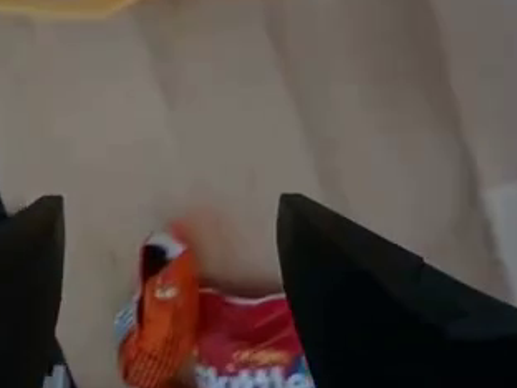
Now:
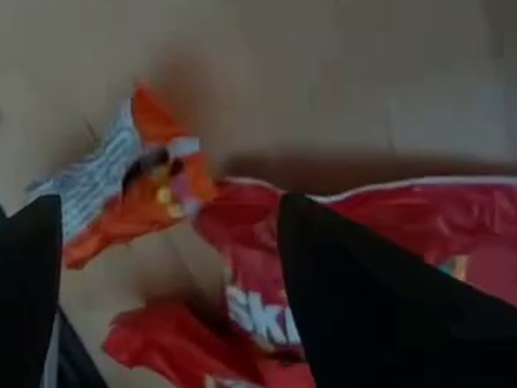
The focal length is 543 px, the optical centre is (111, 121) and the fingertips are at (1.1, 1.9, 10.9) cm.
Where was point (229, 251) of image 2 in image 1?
[193, 333]
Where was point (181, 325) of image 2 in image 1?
out of view
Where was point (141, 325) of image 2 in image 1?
out of view
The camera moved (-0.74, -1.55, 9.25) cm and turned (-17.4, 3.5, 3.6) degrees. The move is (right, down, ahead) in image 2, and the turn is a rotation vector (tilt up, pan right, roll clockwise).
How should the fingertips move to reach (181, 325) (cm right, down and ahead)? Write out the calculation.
In image 1: out of view, so can't triangulate
Estimated depth ≈ 15.3 cm
Right of the camera = (x - centre x) * depth / focal length = (181 - 111) * 15.3 / 543 = 2.0 cm
Down from the camera = (y - centre y) * depth / focal length = (325 - 121) * 15.3 / 543 = 5.7 cm
Offset = (right, down, depth) - fingertips = (2.0, 5.7, 15.3) - (1.1, 1.9, 10.9) = (0.9, 3.8, 4.4) cm
Is that point where the fingertips would close? no
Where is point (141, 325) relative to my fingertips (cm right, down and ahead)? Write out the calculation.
In image 1: out of view, so can't triangulate
Estimated depth ≈ 15.9 cm
Right of the camera = (x - centre x) * depth / focal length = (141 - 111) * 15.9 / 543 = 0.9 cm
Down from the camera = (y - centre y) * depth / focal length = (325 - 121) * 15.9 / 543 = 6.0 cm
Offset = (right, down, depth) - fingertips = (0.9, 6.0, 15.9) - (1.1, 1.9, 10.9) = (-0.2, 4.1, 5.0) cm
Is that point where the fingertips would close? no
